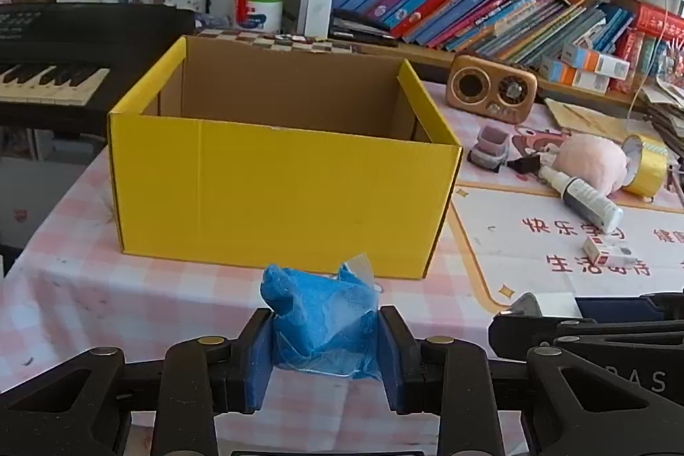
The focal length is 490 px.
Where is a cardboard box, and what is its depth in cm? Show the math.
Position in the image: (246, 156)
Opposite edges: (109, 140), (455, 176)
Size in the image = √((455 - 109)² + (176 - 140)²) = 348 px
Actual size ≈ 23.7 cm
Distance = focal length · actual size / size in the image = 490 · 23.7 / 348 = 33.4 cm
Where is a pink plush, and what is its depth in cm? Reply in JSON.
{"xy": [593, 159], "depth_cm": 52.3}
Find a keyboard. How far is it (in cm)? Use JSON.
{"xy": [59, 66], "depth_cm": 65.1}
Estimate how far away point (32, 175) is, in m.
1.042
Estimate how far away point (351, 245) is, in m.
0.362
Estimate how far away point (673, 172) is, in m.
0.692
